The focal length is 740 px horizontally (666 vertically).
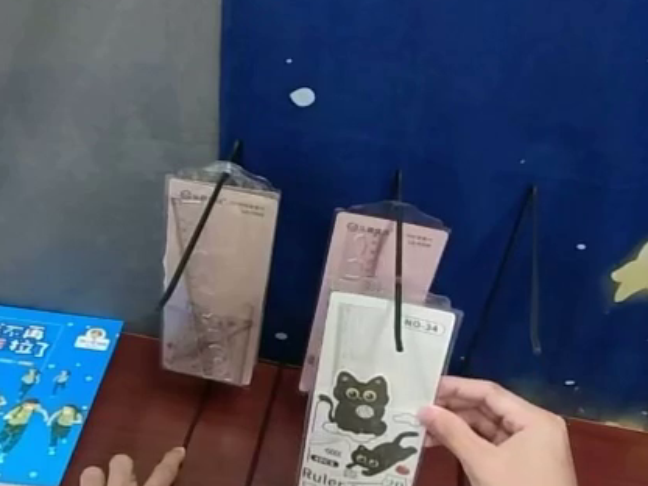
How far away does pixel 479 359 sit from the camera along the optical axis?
2.316 feet

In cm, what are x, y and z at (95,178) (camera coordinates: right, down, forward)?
(-19.7, -6.2, 63.6)

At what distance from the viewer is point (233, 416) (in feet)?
2.242

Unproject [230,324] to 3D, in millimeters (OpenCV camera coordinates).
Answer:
(-79, 77, 617)

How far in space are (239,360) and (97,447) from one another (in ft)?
0.476

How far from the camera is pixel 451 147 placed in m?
0.581

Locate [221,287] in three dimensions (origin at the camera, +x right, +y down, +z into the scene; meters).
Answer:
(-0.083, 0.041, 0.596)

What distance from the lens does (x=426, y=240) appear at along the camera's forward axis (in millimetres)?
549

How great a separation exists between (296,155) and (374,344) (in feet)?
0.657

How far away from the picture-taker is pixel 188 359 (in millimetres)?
650

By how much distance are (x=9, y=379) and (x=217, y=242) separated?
0.260 m

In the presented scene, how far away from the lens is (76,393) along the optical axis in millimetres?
653

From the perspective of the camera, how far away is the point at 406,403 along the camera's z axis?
0.490 m

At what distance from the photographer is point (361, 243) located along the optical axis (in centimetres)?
55.5

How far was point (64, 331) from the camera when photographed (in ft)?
2.345

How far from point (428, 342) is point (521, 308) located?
0.737 ft
